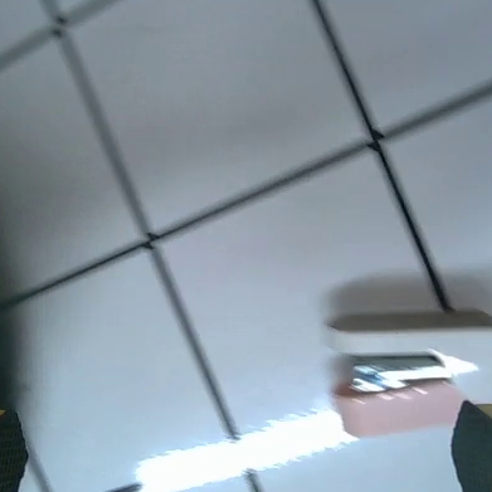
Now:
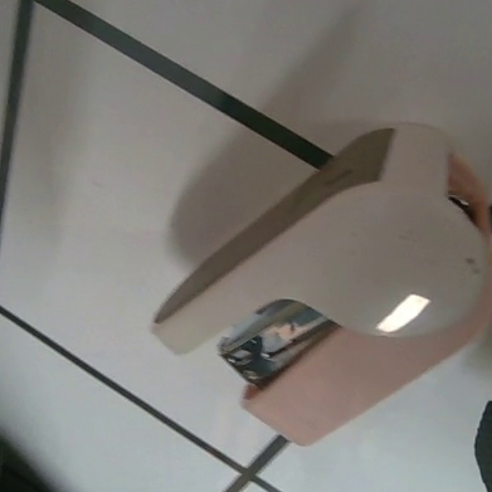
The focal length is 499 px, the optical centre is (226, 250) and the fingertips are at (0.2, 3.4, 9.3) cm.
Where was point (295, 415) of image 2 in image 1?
[370, 418]
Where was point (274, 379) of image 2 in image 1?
[377, 393]
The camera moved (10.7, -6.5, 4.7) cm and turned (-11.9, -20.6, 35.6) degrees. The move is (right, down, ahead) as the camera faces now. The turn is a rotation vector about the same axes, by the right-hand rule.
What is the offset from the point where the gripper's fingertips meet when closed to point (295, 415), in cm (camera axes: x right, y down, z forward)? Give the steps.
Same point in image 1: (370, 418)
Lens distortion: small
Without the rotation = (370, 418) rotated by (11.9, 20.6, -35.6) degrees = (636, 142)
Disparity in x = 636 - 295 = 341 px
Pixels from centre = 636 - 226 = 410 px
Depth = (focal length * move right - pixels from centre * move ahead) / disparity = (499 * 10.7 - 410 * 4.7) / 341 = (5339.3 - 1927) / 341 = 3412.3 / 341 = 10.0 cm
Right of the camera = (x - centre x) * depth / focal length = (295 - 226) * 10.0 / 499 = 1.4 cm
Down from the camera = (y - centre y) * depth / focal length = (415 - 250) * 10.0 / 499 = 3.3 cm
Offset = (right, down, depth) - fingertips = (1.4, 3.3, 10.0) - (0.2, 3.4, 9.3) = (1.2, -0.1, 0.7) cm
Between the fingers? maybe
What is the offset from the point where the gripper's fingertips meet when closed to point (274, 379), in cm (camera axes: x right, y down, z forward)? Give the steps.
Same point in image 1: (377, 393)
Lens distortion: small
Without the rotation = (377, 393) rotated by (11.9, 20.6, -35.6) degrees = (629, 112)
Disparity in x = 629 - 274 = 355 px
Pixels from centre = 629 - 226 = 403 px
Depth = (focal length * move right - pixels from centre * move ahead) / disparity = (499 * 10.7 - 403 * 4.7) / 355 = (5339.3 - 1894.1) / 355 = 3445.2 / 355 = 9.7 cm
Right of the camera = (x - centre x) * depth / focal length = (274 - 226) * 9.7 / 499 = 0.9 cm
Down from the camera = (y - centre y) * depth / focal length = (379 - 250) * 9.7 / 499 = 2.5 cm
Offset = (right, down, depth) - fingertips = (0.9, 2.5, 9.7) - (0.2, 3.4, 9.3) = (0.7, -0.9, 0.4) cm
Between the fingers? maybe
